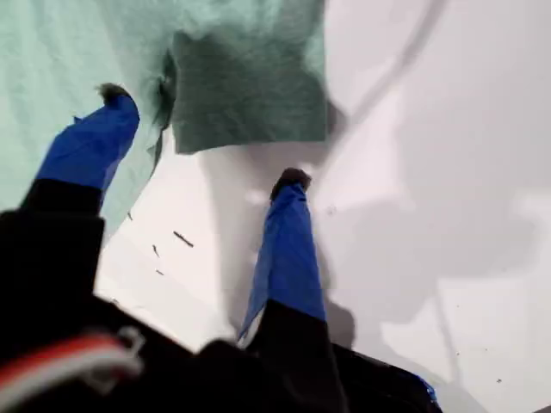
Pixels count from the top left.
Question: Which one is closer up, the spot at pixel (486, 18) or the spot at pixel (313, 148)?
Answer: the spot at pixel (486, 18)

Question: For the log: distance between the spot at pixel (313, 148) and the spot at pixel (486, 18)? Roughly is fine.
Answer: 9cm

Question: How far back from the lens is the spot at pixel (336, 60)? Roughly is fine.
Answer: 19cm

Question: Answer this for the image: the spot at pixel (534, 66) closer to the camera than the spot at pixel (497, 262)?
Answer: yes

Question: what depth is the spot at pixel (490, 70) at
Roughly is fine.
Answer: 18cm

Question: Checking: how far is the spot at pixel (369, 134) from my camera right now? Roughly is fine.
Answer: 20cm

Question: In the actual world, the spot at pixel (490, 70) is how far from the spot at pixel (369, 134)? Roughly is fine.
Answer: 6cm

